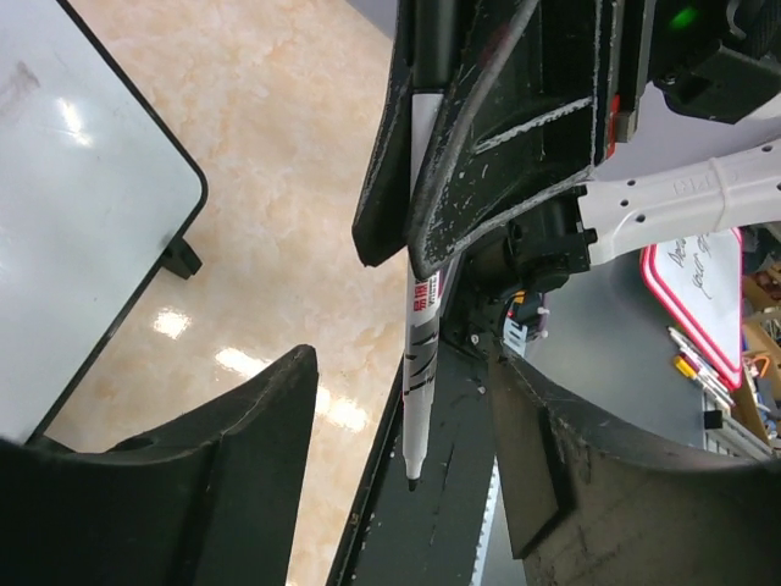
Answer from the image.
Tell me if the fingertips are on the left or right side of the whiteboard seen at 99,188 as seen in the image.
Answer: Right.
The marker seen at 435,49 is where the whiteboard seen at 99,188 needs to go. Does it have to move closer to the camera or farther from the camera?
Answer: Closer.
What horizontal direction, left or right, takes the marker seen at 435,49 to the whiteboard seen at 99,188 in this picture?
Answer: Left.
